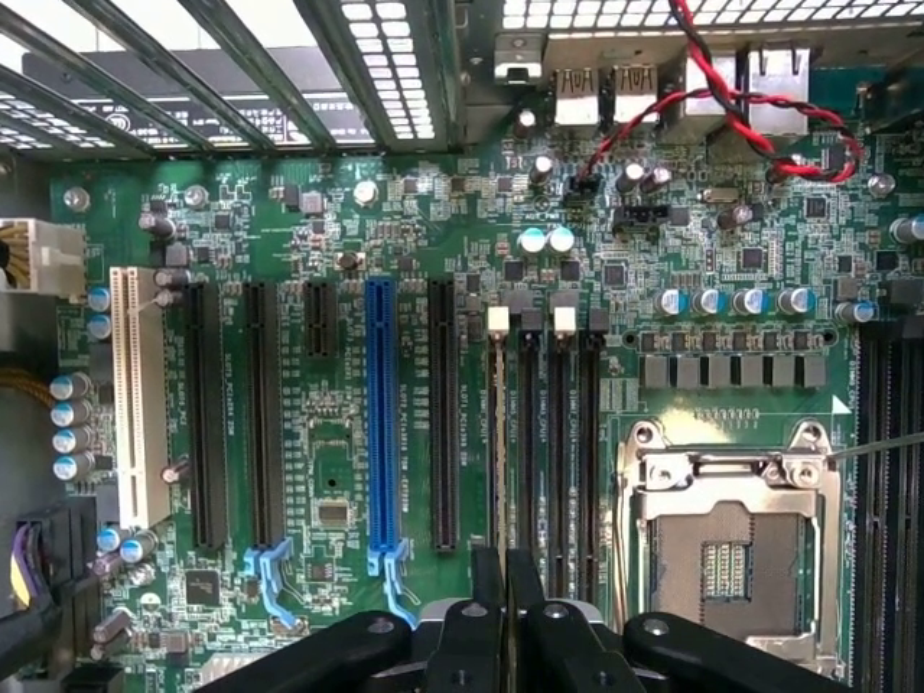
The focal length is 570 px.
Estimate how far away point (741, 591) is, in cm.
19.3
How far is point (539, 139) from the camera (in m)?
0.189
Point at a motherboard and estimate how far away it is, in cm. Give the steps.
Location: (364, 368)
Edges: (89, 413), (860, 400)
Size in the image = √((860 - 89)² + (413 - 400)²) = 771 px
Actual size ≈ 26.5 cm
Distance from the camera = focal length · actual size / size in the image = 570 · 26.5 / 771 = 19.6 cm
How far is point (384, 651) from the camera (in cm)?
9.7
